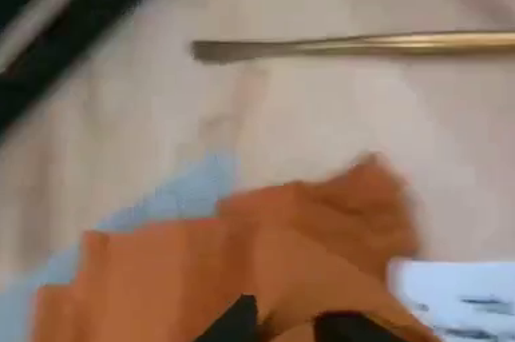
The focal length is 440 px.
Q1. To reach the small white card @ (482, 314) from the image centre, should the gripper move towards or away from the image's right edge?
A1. towards

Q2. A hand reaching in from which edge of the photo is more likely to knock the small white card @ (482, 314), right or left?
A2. right

